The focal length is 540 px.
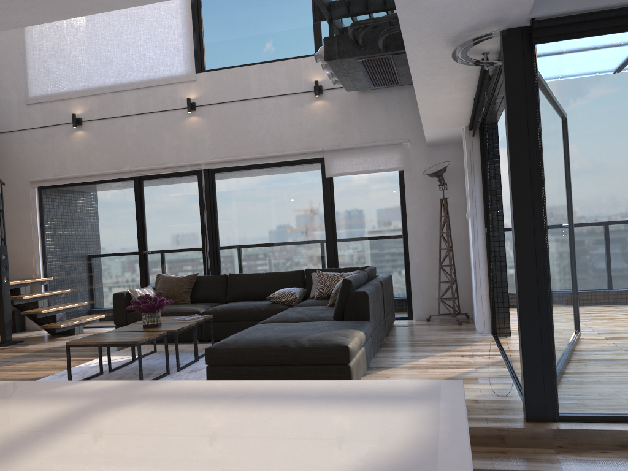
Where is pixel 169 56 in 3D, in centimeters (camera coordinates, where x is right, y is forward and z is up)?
(-191, 718, 247)

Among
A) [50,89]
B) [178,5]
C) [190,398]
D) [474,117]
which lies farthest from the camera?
[50,89]

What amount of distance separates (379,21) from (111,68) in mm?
4863

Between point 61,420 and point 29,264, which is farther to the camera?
point 29,264

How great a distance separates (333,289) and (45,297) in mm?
4070

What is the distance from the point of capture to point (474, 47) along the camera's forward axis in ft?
10.1

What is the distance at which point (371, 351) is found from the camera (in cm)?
429

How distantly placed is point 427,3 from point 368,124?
414 centimetres

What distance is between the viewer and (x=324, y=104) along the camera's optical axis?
6.71 metres

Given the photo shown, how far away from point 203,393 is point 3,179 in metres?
8.03

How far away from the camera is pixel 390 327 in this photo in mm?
5816

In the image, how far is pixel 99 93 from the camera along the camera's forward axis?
7.43 m

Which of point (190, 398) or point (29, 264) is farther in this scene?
point (29, 264)

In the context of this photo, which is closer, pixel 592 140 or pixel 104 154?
pixel 592 140

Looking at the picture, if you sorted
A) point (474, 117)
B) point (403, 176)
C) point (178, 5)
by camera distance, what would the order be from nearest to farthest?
point (474, 117) < point (403, 176) < point (178, 5)

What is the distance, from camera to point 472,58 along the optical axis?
3276 millimetres

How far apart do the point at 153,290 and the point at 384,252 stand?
2.80 meters

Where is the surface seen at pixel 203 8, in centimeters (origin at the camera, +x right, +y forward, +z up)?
(-144, 714, 308)

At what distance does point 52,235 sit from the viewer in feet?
25.4

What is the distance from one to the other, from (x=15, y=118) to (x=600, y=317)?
26.0ft

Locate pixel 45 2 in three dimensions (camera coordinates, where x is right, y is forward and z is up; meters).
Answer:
(-1.27, 2.57, 1.14)

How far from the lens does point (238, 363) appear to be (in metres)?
3.60

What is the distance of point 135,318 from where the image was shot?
19.7 ft
